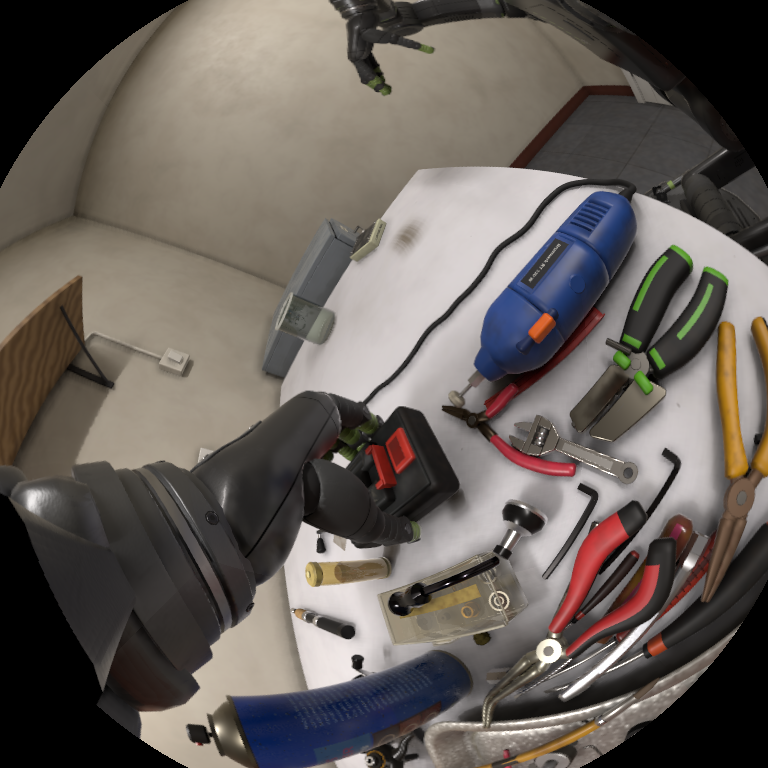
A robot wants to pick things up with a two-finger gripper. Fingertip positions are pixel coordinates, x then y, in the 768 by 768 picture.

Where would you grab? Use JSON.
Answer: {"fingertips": [[465, 543], [478, 621]]}

